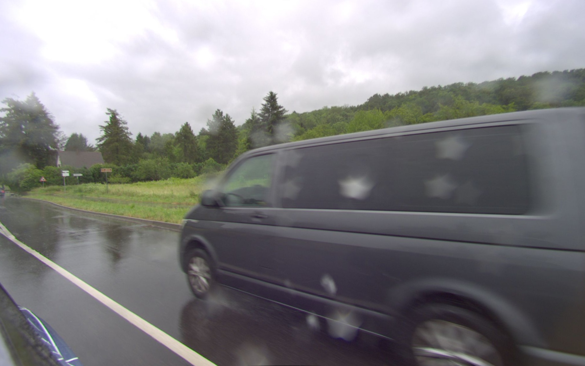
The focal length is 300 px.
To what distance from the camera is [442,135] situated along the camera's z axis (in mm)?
63929

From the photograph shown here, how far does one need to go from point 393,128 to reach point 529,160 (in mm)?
22032

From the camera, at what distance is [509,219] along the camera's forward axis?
1725 mm

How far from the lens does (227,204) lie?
1569cm

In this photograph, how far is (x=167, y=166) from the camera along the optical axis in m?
70.2

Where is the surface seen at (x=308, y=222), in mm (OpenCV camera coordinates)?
(542, 1022, 7868)

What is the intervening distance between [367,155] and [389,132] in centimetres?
515

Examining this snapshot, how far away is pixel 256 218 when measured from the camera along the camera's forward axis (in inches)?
370

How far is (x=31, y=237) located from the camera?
27.4 feet

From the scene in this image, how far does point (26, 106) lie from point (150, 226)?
83043mm

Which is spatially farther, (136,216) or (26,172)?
(26,172)

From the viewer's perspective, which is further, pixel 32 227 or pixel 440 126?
pixel 440 126

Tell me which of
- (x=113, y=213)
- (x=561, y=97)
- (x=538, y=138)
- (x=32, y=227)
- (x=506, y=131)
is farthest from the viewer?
(x=538, y=138)

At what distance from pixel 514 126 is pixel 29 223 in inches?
2417

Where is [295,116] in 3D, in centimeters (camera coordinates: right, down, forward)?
(7, -60, 286)

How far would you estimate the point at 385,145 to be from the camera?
53540mm

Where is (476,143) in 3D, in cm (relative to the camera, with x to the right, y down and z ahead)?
(2779, -551, 4486)

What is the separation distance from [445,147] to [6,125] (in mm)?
92079

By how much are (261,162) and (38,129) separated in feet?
176

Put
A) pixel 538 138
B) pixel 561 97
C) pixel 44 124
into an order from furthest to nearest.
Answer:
pixel 44 124, pixel 538 138, pixel 561 97

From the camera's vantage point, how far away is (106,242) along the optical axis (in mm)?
31682

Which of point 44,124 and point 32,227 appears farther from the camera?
point 44,124

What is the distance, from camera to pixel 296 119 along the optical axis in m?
2.87
